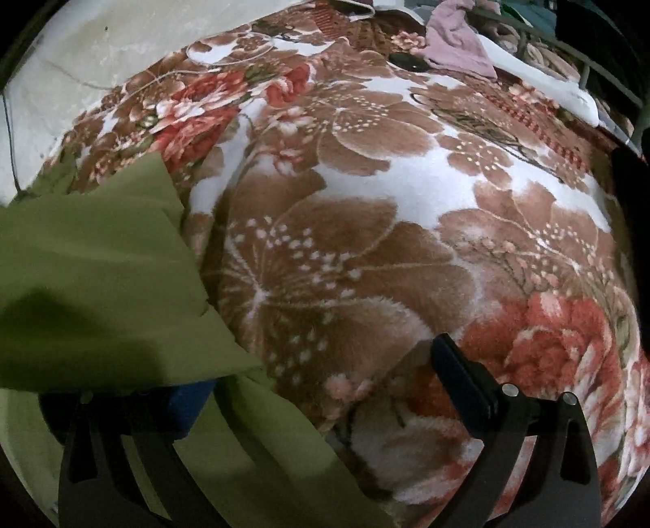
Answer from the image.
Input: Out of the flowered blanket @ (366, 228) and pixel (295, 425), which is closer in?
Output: pixel (295, 425)
